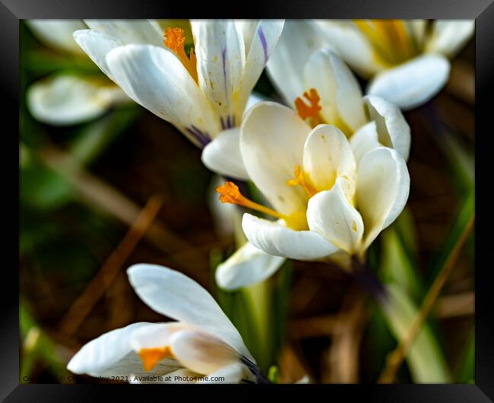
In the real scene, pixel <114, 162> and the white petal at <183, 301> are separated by 4.6 inches, point to point.
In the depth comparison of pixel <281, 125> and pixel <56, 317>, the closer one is pixel <281, 125>.
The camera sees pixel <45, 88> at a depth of 12.4 inches.
